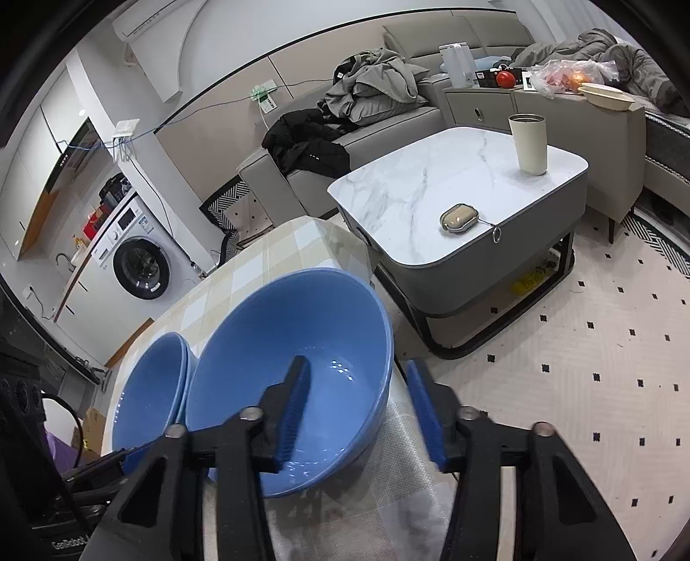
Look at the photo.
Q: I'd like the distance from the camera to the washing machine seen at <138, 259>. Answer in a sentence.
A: I'd estimate 1377 mm.
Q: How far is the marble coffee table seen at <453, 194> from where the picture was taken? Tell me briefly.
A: About 493 mm from the camera.
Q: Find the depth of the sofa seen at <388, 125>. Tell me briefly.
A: 1185 mm.
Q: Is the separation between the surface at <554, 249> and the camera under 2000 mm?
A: Yes
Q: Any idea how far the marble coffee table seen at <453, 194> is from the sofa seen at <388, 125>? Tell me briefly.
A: 988 mm
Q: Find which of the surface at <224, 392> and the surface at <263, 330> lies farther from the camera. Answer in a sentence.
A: My answer is the surface at <263, 330>.
